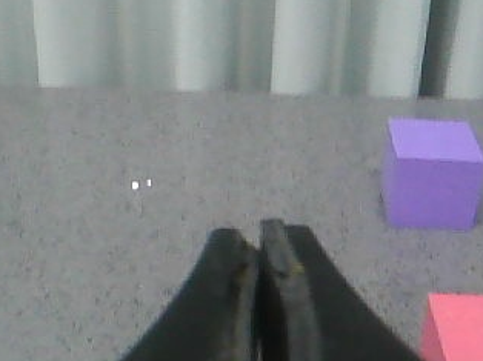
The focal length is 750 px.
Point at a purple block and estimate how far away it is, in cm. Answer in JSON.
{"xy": [434, 169], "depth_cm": 52.2}
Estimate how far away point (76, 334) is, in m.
0.443
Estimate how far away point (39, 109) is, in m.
0.697
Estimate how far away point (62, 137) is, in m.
0.651
